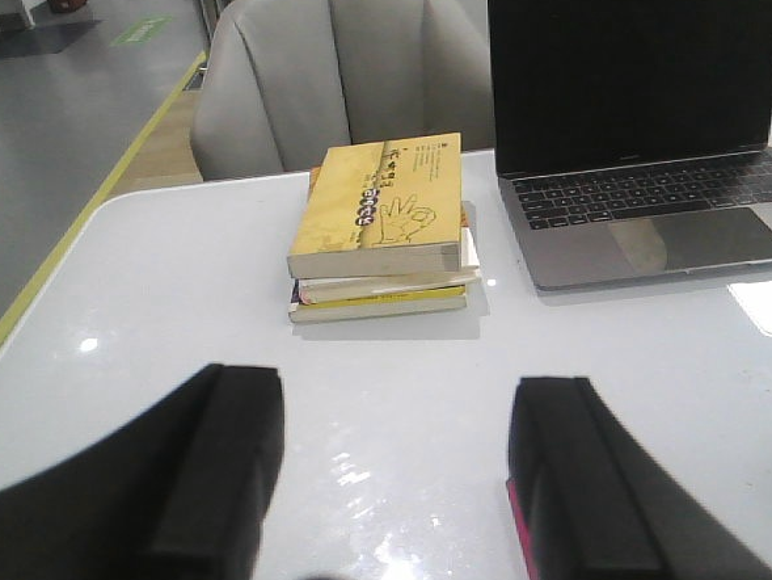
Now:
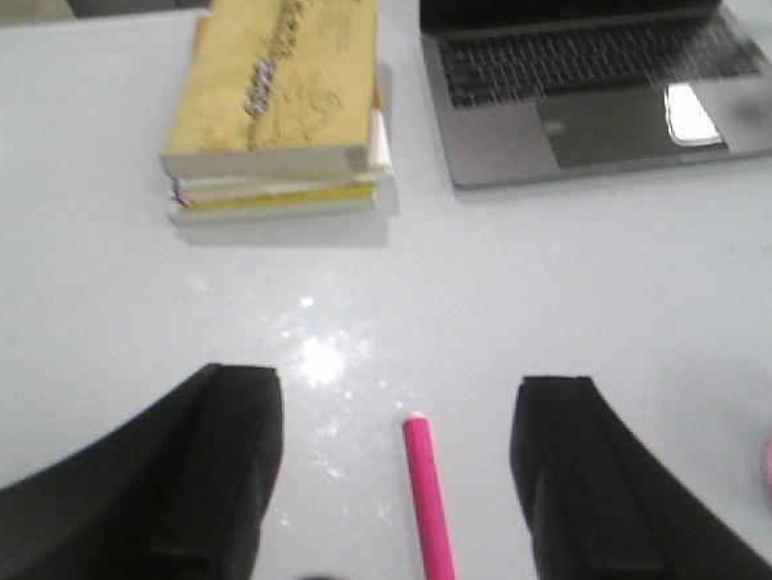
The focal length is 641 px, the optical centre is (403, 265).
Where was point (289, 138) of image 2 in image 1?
[393, 240]
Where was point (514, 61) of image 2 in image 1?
[582, 193]
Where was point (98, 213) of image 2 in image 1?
[224, 316]
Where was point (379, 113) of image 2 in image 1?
[468, 230]
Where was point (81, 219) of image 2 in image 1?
[210, 321]
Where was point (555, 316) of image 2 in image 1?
[644, 394]
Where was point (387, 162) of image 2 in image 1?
[476, 264]
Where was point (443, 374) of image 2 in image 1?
hidden
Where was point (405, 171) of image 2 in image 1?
[492, 280]
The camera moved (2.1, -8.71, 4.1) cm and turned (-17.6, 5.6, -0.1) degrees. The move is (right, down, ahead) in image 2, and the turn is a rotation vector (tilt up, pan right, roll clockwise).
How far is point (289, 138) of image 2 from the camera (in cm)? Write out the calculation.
Match in image 1: (393, 240)
Lens distortion: small
With the camera's turn undone = (393, 240) rotated by (17.6, -5.6, 0.1) degrees = (327, 33)
Parallax in y = 33 − 138 = -105 px
Pixels from centre = 33 − 265 = -232 px
Depth = (focal length × move down − pixels from centre × move ahead) ÷ parallax = (641 × (-8.71) − (-232) × 4.1) ÷ (-105) = (-5583.11 − (-951.2)) ÷ (-105) = -4631.91 ÷ (-105) = 44.1 cm
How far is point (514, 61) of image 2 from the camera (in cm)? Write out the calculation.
Match in image 1: (582, 193)
Lens distortion: small
With the camera's turn undone = (582, 193) rotated by (17.6, -5.6, 0.1) degrees = (528, -16)
Parallax in y = -16 − 61 = -77 px
Pixels from centre = -16 − 265 = -281 px
Depth = (focal length × move down − pixels from centre × move ahead) ÷ parallax = (641 × (-8.71) − (-281) × 4.1) ÷ (-77) = (-5583.11 − (-1152.1)) ÷ (-77) = -4431.01 ÷ (-77) = 57.5 cm
